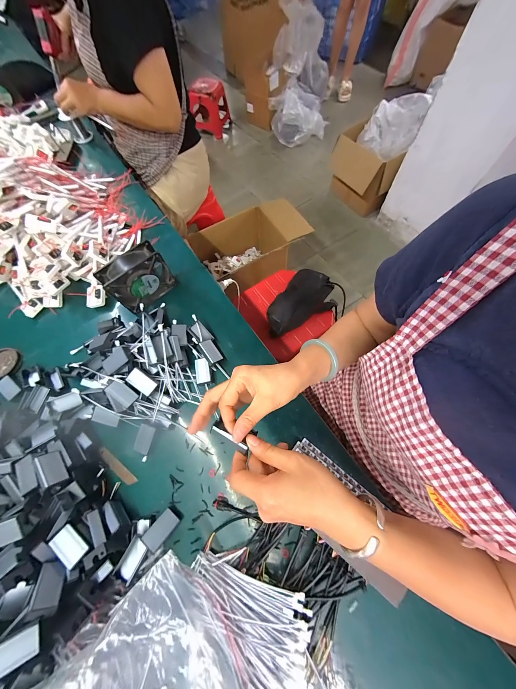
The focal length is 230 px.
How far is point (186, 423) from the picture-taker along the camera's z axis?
1.411ft

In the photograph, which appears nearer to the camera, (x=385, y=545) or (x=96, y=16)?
(x=385, y=545)

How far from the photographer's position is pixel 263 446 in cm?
26.0

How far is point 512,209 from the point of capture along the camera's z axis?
17.2cm

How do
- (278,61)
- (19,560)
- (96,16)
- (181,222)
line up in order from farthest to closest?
(278,61), (181,222), (96,16), (19,560)

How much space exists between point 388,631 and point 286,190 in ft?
6.420

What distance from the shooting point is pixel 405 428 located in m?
0.239

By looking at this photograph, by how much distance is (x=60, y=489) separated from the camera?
34.4 centimetres

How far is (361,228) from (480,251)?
161.5 cm

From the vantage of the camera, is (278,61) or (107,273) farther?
(278,61)

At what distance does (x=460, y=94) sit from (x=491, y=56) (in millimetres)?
110

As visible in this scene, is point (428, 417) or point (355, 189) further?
point (355, 189)

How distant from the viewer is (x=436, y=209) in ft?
4.535

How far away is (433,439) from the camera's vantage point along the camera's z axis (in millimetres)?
213

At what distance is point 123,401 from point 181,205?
33.77 inches

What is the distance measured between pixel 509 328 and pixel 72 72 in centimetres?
128.6

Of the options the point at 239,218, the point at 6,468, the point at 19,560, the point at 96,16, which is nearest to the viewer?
the point at 19,560

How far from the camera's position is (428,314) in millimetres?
218

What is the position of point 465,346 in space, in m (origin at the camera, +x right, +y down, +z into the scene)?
(0.179, 0.002, 0.198)

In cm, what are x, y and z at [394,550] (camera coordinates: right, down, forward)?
(13.1, 19.7, 22.0)

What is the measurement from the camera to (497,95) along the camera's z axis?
3.083ft

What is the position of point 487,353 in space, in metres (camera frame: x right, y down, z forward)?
(0.184, 0.007, 0.184)

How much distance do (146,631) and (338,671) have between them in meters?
0.260
